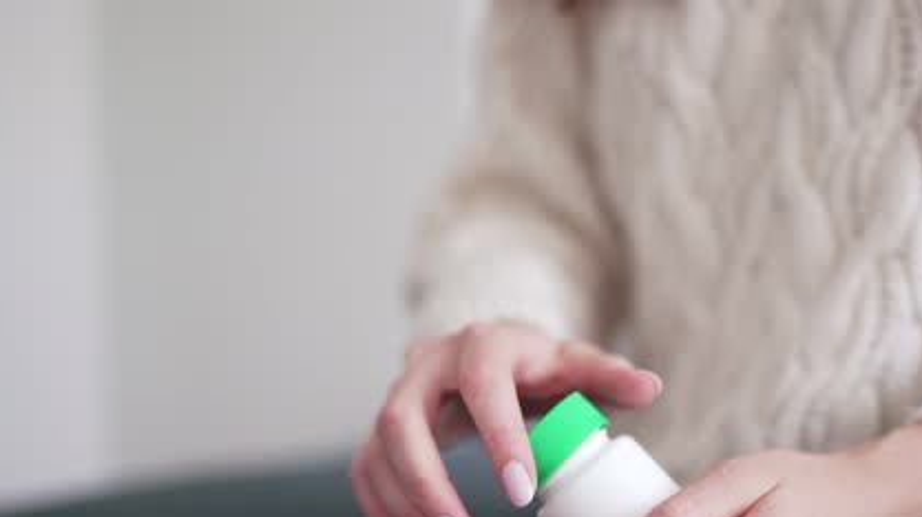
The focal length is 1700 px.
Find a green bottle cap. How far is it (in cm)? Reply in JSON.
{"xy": [562, 434], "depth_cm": 72.3}
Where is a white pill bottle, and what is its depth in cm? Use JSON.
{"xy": [591, 482], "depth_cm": 71.4}
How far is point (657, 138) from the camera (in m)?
1.058
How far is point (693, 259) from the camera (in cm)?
104.8
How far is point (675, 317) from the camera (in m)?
1.064
